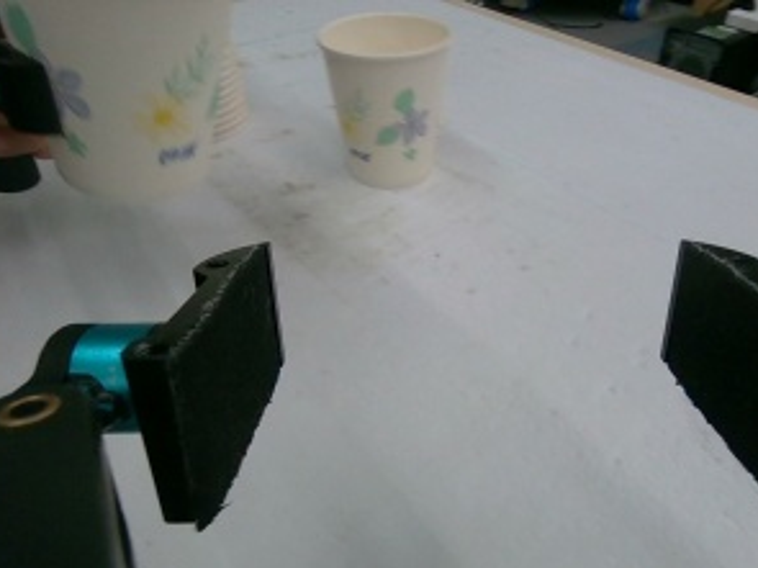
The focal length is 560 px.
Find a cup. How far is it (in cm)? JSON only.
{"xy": [394, 73], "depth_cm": 28.0}
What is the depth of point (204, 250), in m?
0.29
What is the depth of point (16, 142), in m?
0.25
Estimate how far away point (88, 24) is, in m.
0.15
